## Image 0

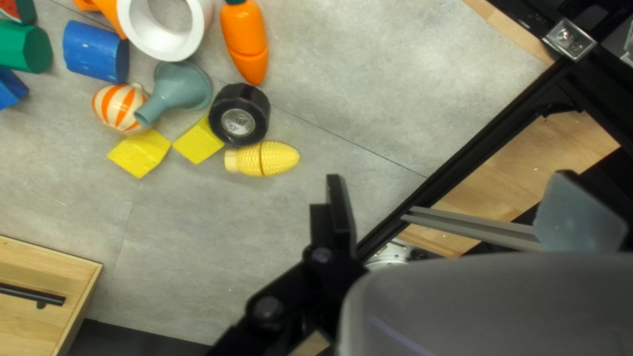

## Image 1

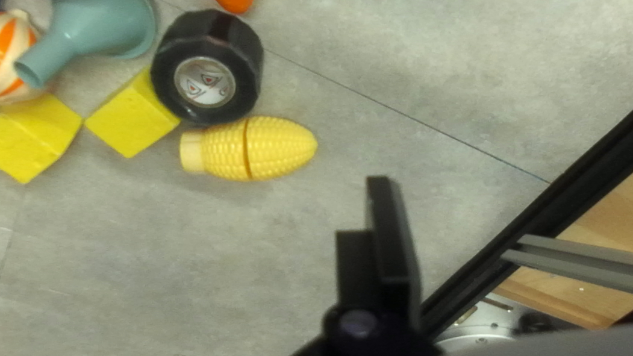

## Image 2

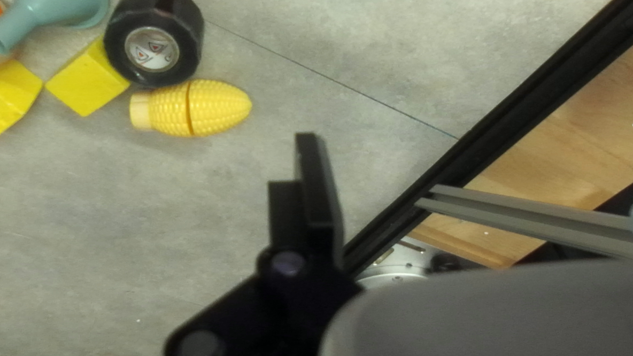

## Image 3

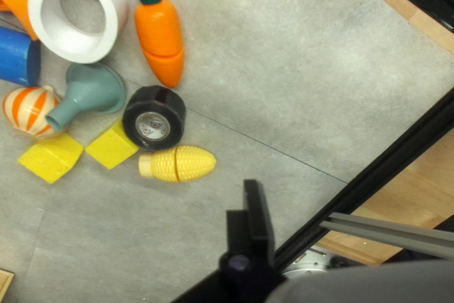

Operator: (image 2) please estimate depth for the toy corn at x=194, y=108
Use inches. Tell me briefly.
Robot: 14.3 in, roughly.
